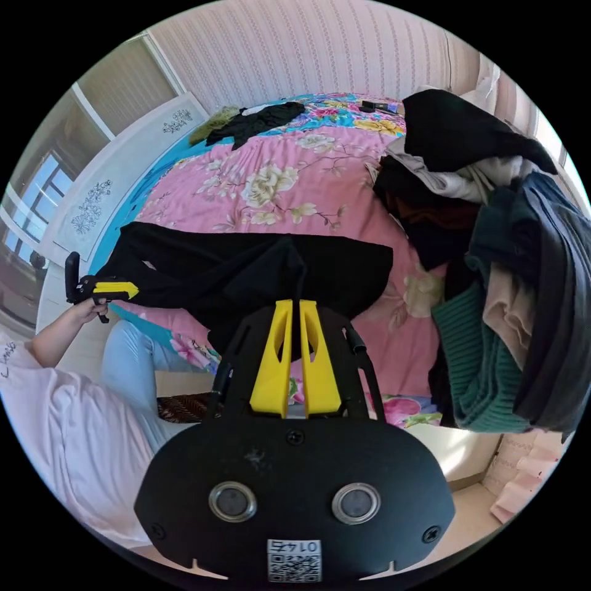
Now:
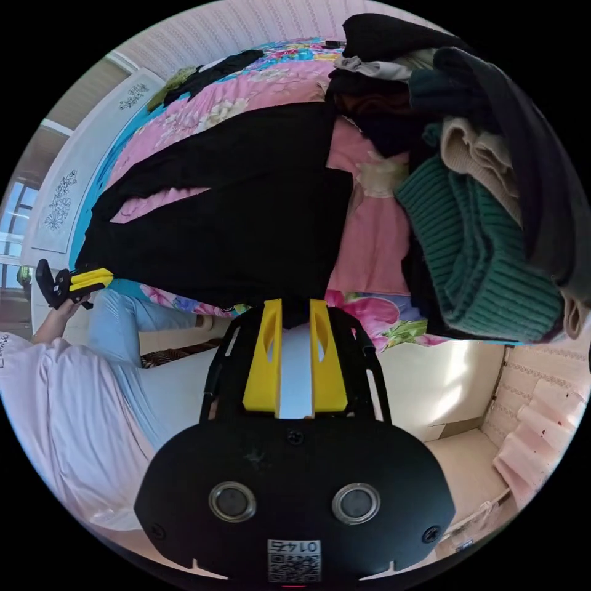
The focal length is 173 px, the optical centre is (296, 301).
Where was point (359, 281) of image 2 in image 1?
[394, 386]
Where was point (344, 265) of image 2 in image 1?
[384, 374]
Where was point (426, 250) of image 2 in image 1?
[450, 368]
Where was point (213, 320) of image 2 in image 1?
hidden
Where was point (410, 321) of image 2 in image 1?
[427, 413]
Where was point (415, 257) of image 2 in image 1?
[440, 370]
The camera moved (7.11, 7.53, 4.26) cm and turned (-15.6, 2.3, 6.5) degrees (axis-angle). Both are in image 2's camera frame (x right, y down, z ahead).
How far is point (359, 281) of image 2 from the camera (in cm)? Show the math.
Match in image 1: (394, 386)
Lens distortion: too large to triangulate
Depth by eye ~ 21.4 cm
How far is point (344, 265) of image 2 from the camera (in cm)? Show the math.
Match in image 1: (384, 374)
Lens distortion: too large to triangulate
Depth by eye ~ 21.3 cm
